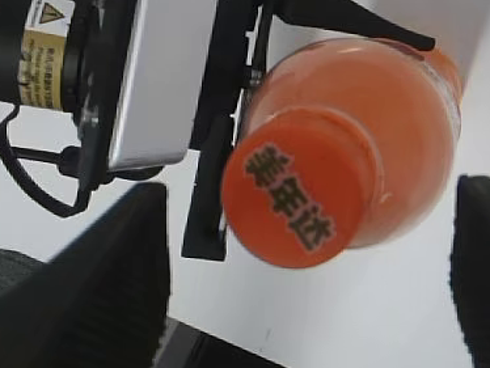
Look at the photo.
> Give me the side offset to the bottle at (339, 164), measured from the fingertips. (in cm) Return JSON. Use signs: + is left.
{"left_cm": -0.5}
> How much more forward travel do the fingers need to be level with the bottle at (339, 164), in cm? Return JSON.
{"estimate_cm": 0.6}
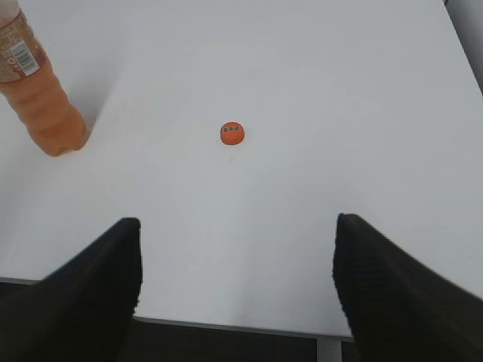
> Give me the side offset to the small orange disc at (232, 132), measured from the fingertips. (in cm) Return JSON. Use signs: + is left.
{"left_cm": 0.3}
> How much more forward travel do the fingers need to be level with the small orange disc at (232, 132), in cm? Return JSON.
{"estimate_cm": 32.9}
